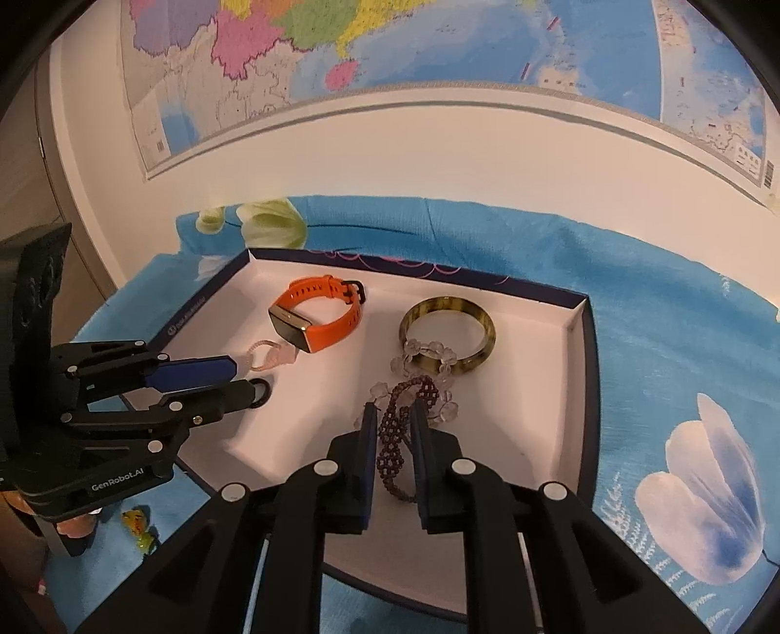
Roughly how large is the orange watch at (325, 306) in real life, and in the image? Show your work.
Real span ≈ 7.0 cm
Edge pixels: (275, 330), (364, 289)
Span in the image = √((364 - 275)² + (330 - 289)²) = 98 px
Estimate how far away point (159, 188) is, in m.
0.40
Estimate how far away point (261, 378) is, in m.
0.19
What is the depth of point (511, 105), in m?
0.17
